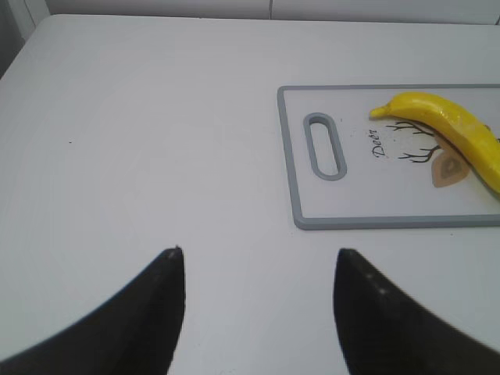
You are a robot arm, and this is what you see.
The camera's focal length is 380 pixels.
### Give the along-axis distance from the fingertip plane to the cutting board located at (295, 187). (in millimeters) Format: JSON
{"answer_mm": 285}

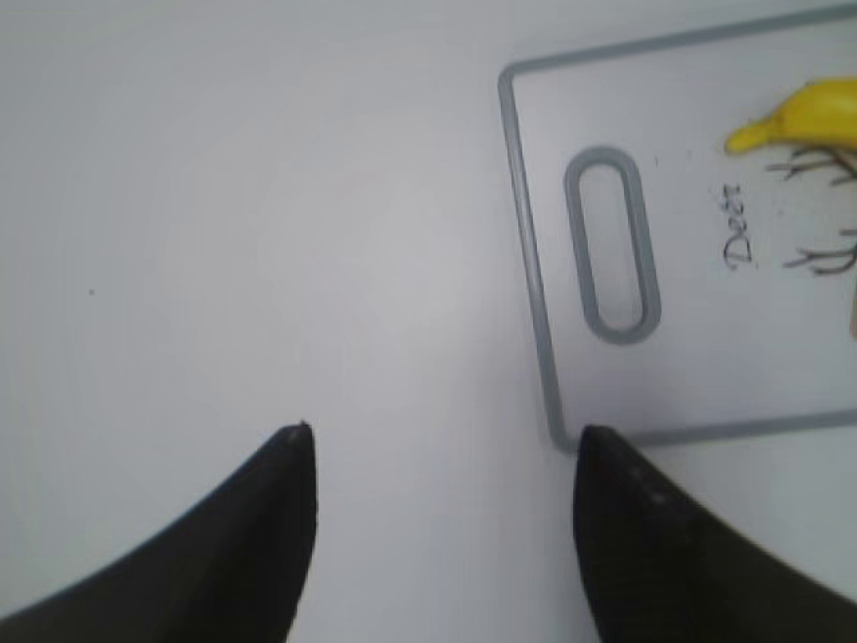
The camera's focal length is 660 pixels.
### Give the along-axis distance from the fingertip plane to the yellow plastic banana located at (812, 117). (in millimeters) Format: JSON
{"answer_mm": 235}

